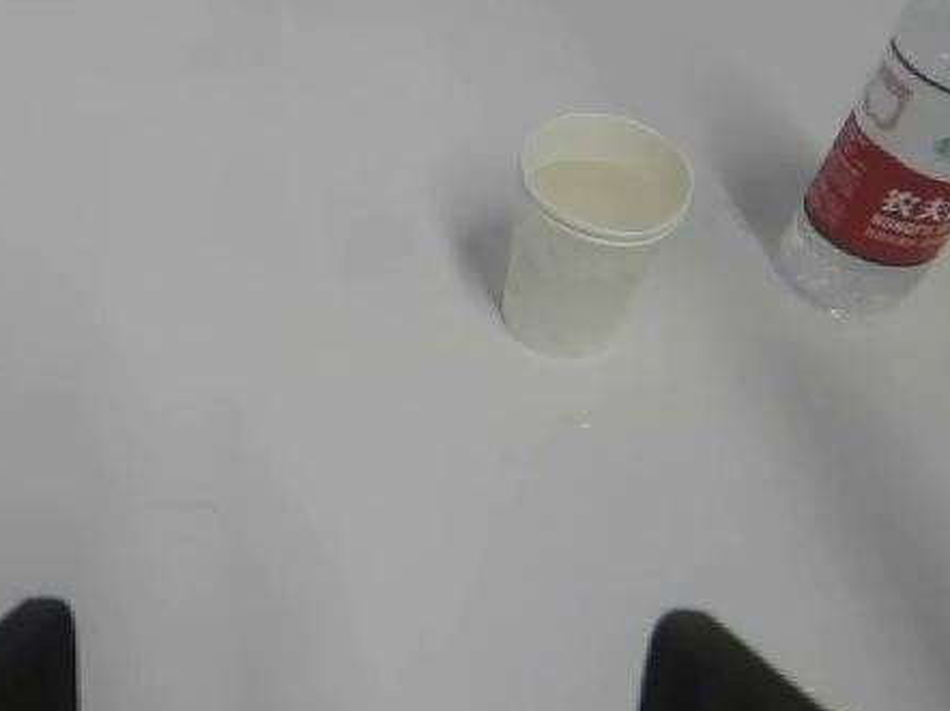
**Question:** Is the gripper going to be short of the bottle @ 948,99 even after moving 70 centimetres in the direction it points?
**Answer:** No

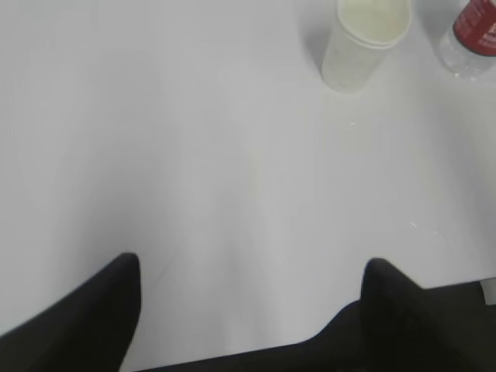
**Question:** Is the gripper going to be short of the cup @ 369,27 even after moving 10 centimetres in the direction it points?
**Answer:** Yes

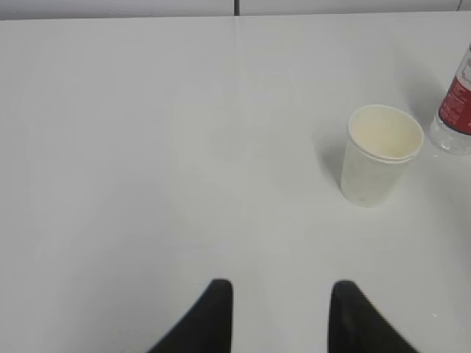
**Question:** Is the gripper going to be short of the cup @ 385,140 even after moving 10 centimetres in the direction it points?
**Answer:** Yes

